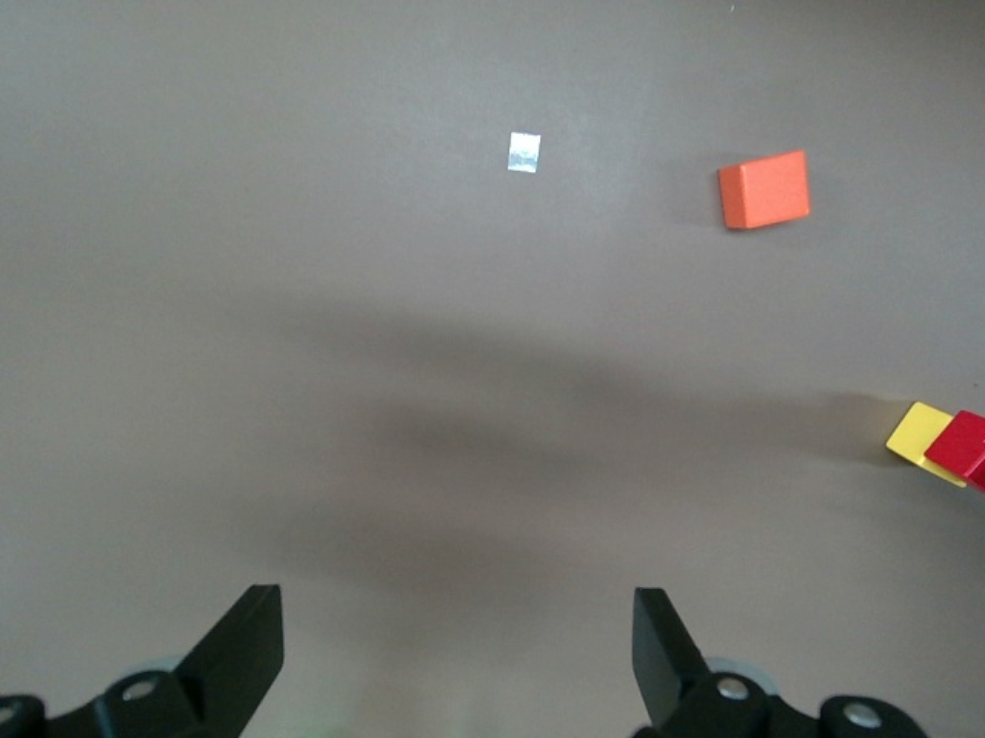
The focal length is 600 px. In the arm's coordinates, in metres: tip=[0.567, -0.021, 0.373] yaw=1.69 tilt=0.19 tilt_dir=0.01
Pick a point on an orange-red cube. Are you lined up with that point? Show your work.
Orange-red cube: pixel (764, 191)
Going straight down, the gripper lands at: (494, 329)
Gap right in the image ≈ 0.210 m
Gap up in the image ≈ 0.115 m
Image right, in the arm's axes = (cos(yaw), sin(yaw)) = (cos(1.69), sin(1.69)) = (-0.119, 0.993)
Image up, in the arm's axes = (-sin(yaw), cos(yaw)) = (-0.993, -0.119)
Move = gap right × image right + gap up × image up = 0.210 × (-0.119, 0.993) + 0.115 × (-0.993, -0.119) = (-0.139, 0.195) m
Target = tip + move = (0.567, -0.021) + (-0.139, 0.195) = (0.428, 0.174) m
Distance to move = √((-0.139)² + 0.195²) = 0.239 m
Lined up (within 0.02 m)? 0.239 ≥ 0.02, so no
